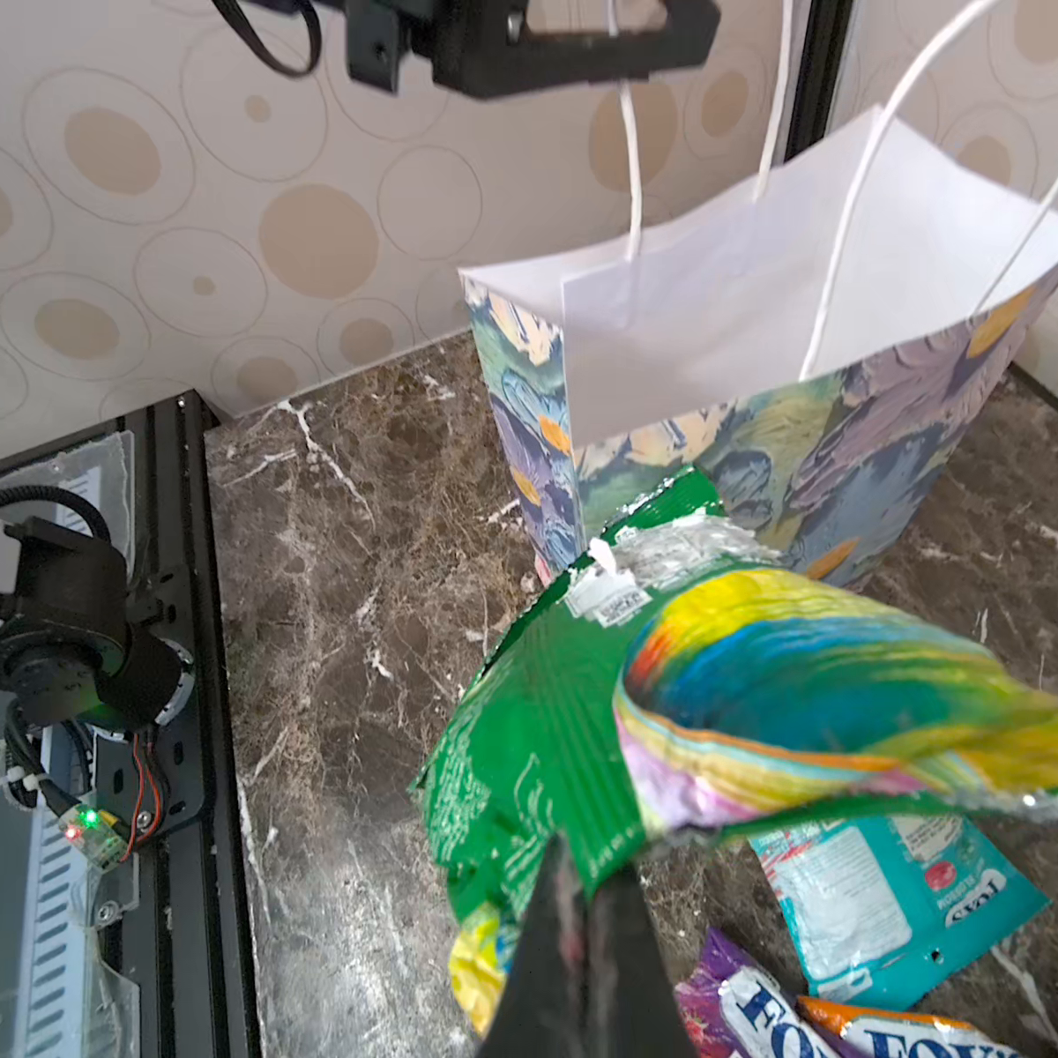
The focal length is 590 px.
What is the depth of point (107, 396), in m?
0.582
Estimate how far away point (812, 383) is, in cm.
19.4
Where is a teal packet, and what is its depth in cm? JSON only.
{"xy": [902, 894], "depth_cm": 31.8}
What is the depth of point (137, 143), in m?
0.460
